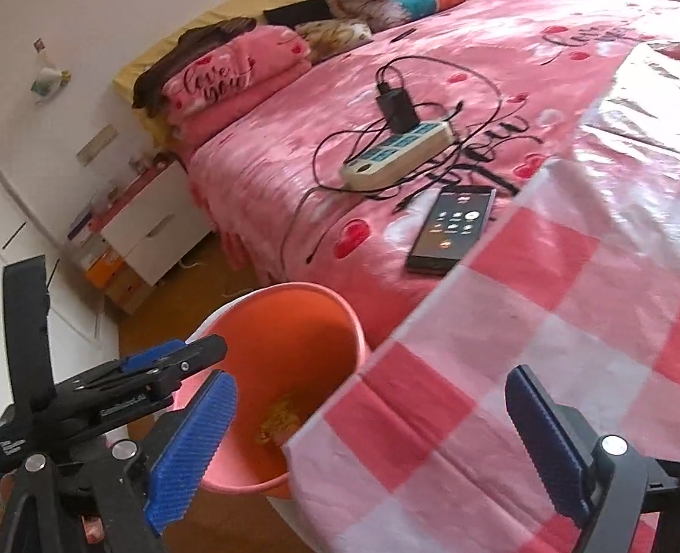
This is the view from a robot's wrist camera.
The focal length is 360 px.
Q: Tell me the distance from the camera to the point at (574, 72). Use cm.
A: 46.8 centimeters.
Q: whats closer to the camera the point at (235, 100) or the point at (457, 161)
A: The point at (457, 161).
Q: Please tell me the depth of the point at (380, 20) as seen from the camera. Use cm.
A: 146.5 centimeters.
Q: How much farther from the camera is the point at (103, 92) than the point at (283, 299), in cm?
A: 109.6 centimeters.
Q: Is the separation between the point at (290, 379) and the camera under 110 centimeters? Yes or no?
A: Yes.
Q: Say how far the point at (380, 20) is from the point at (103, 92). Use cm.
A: 150.4 centimeters.
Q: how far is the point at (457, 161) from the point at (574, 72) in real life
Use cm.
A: 32.9 centimeters.
